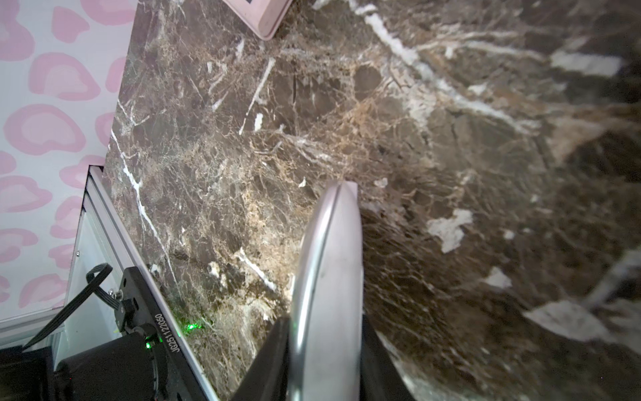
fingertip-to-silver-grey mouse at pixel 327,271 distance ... 3.8 cm
